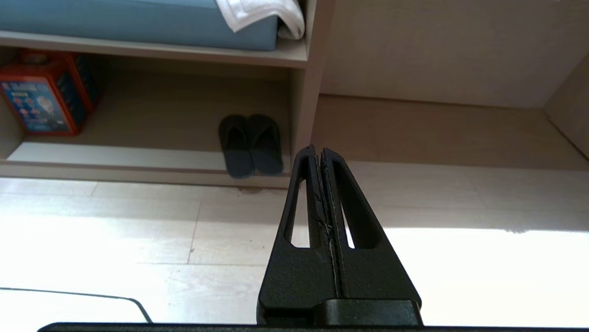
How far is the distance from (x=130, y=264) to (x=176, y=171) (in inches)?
10.52

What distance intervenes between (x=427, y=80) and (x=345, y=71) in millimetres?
363

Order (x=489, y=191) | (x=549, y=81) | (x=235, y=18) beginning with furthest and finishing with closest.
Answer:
(x=549, y=81) > (x=489, y=191) > (x=235, y=18)

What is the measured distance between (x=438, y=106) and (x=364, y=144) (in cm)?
48.1

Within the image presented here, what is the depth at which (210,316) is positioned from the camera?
0.663m

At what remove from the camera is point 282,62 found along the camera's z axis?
633 millimetres

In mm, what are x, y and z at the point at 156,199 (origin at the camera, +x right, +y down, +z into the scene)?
(-400, 99, 860)

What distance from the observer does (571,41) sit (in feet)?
3.753

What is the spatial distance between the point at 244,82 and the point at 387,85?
60.8 cm

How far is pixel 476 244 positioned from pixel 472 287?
0.473 feet

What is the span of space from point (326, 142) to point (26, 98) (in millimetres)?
881

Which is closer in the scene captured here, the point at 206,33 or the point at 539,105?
the point at 206,33

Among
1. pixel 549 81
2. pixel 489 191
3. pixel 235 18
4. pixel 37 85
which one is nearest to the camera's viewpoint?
pixel 235 18

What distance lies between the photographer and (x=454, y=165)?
108.7 centimetres

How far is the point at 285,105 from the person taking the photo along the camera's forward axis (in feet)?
3.603

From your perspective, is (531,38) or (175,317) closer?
(175,317)

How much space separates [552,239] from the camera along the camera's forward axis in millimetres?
917

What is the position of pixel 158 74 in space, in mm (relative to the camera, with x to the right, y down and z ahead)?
(-519, -346, 1132)

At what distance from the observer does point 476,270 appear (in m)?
0.816

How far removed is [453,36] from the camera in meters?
1.115

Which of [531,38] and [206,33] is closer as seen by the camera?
[206,33]

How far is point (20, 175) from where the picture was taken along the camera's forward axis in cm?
84.7

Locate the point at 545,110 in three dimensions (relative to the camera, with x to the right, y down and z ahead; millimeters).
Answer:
(1185, -259, 1378)
